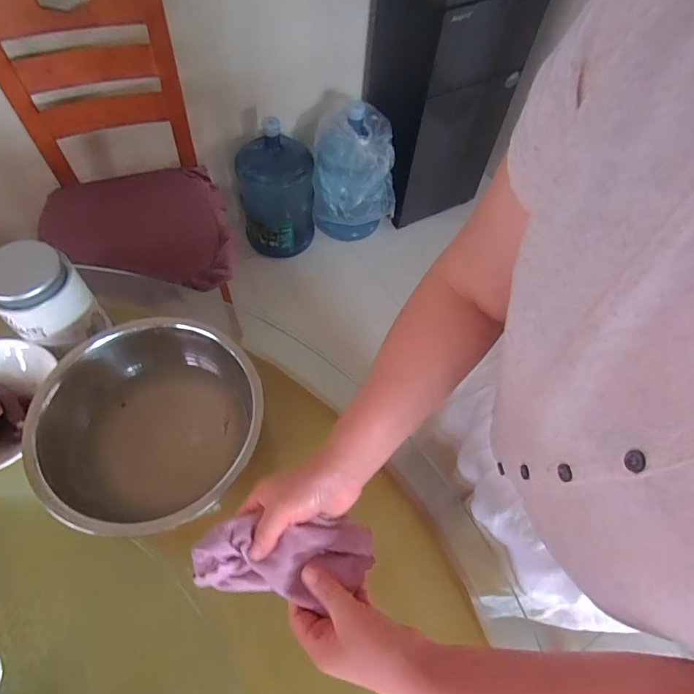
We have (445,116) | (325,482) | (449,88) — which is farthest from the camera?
(445,116)

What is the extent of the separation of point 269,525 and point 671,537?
279mm

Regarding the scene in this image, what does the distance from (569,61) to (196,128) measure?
1.431 metres

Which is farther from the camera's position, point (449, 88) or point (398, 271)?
point (398, 271)

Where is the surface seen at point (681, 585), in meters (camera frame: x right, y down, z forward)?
(0.173, 0.124, 0.234)

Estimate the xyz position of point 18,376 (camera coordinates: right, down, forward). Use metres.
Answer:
(-0.437, 0.040, 0.581)

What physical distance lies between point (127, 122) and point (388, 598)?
1.300m

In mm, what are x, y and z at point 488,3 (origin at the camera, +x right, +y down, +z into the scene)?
(361, -879, 1191)

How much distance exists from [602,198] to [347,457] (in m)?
0.270

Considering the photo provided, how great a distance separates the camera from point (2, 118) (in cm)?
113.9

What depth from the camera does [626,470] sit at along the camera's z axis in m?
0.247

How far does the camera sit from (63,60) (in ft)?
3.627

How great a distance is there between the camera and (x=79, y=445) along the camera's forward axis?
44.8 cm

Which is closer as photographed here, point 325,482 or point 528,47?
point 325,482

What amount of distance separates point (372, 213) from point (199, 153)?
2.021ft

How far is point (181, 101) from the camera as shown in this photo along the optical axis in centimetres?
121.6

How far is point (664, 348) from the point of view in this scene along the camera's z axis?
0.726 ft

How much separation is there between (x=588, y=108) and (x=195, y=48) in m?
1.361

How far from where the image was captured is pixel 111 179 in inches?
50.25

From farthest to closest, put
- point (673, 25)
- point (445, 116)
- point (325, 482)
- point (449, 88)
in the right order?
point (445, 116) > point (449, 88) > point (325, 482) > point (673, 25)

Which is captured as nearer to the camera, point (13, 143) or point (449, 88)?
point (13, 143)

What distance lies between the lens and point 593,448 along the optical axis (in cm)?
26.7

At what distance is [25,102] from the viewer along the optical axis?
1.125 m
